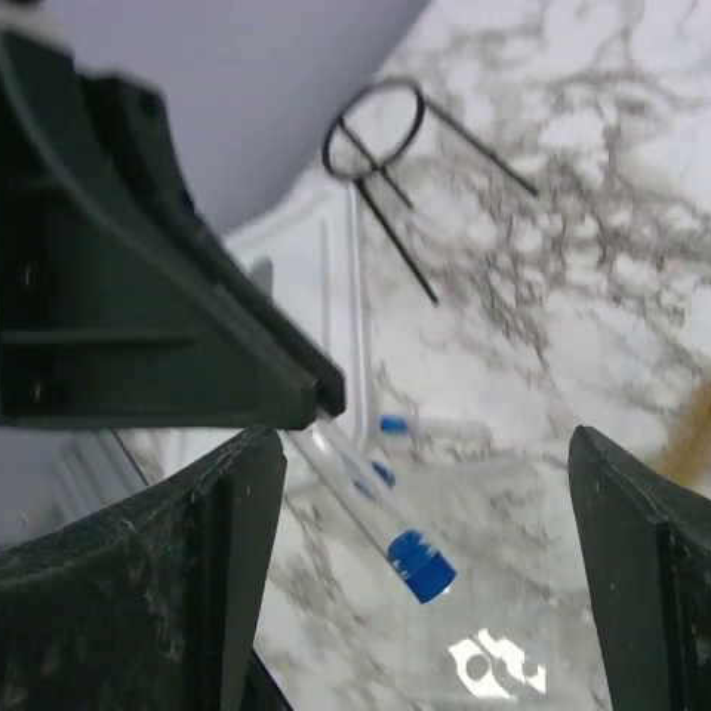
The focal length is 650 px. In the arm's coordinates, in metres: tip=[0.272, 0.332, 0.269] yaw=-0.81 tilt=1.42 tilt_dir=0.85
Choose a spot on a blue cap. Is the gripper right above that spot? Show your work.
Blue cap: pixel (427, 573)
Going straight down, the gripper lands at: (679, 600)
Error right in the image ~ -0.016 m
Error up in the image ~ -0.023 m (as if seen from straight overhead; perspective puts the point's pixel above the landing spot)
Image right, in the arm's axes = (cos(yaw), sin(yaw)) = (cos(-0.81), sin(-0.81)) = (0.689, -0.724)
Image up, in the arm's axes = (-sin(yaw), cos(yaw)) = (0.724, 0.689)
Move = error right * image right + error up * image up = -0.016 * (0.689, -0.724) + (-0.023) * (0.724, 0.689) = (-0.028, -0.004) m
Target = tip + move = (0.272, 0.332) + (-0.028, -0.004) = (0.244, 0.328) m
Distance to move = sqrt((-0.028)**2 + (-0.004)**2) = 0.028 m
Lined up (within 0.02 m)? 0.028 >= 0.02, so no
